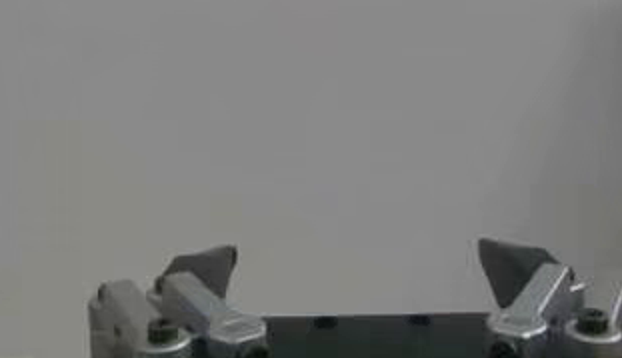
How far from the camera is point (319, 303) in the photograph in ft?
2.099

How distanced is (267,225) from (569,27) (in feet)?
1.220

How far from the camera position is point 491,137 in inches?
25.85

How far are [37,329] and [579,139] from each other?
1.817ft

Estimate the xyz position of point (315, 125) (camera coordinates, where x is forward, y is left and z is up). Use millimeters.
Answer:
(639, -5, 53)

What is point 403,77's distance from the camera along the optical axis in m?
0.648

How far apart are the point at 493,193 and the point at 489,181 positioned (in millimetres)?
13

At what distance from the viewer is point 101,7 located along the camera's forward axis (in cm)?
61.6

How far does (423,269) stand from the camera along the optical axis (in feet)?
2.134

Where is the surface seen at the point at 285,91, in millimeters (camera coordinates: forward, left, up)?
(634, 24, 85)

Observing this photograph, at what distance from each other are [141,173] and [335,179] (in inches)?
7.16

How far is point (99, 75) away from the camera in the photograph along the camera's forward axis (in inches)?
24.29

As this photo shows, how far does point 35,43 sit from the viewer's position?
24.11 inches

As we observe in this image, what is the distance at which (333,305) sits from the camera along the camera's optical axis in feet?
2.104

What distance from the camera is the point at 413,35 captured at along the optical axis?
649mm

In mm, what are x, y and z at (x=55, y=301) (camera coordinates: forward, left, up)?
(620, 231, -109)

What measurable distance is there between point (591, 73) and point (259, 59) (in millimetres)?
345

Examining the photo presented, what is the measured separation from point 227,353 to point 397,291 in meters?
0.509
